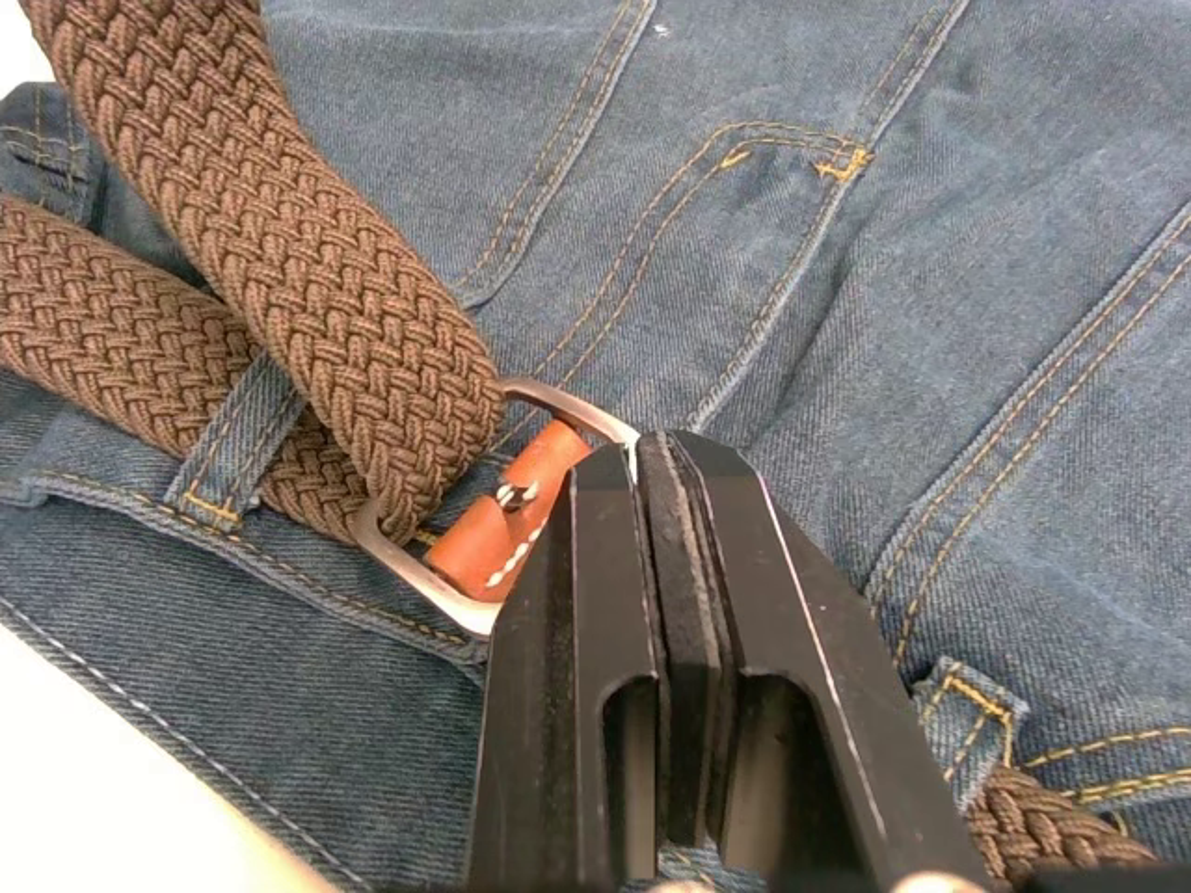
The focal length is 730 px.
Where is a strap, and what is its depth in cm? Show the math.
Pixel: (175, 88)
Endpoints: (205, 276), (343, 181)
Span in the image = √((343 - 205)² + (276 - 181)²) = 168 px
Real span ≈ 2.6 cm
Distance from the camera = focal length × real span / span in the image = 730 × 2.6 / 168 = 11.3 cm
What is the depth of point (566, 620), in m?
0.061
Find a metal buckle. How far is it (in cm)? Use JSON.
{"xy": [473, 614], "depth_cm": 10.3}
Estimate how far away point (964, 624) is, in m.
0.115
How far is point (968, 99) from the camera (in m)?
0.213
